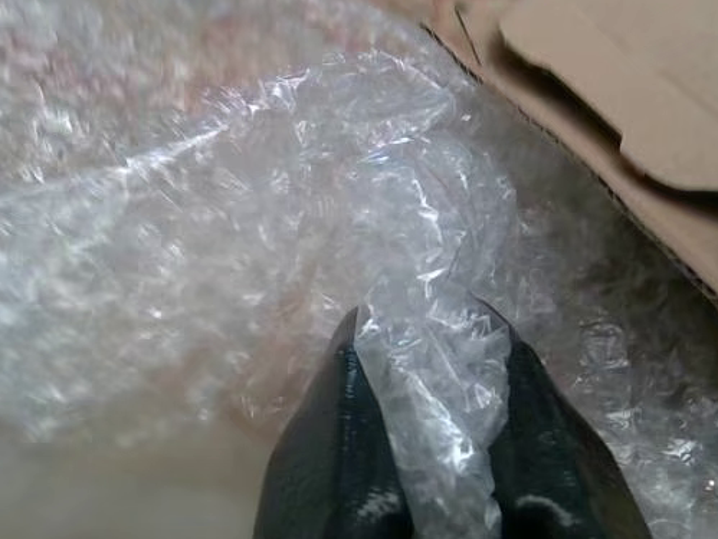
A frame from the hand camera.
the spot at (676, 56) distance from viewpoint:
6 inches
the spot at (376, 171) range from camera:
4 inches
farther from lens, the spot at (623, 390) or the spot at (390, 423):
The spot at (623, 390)
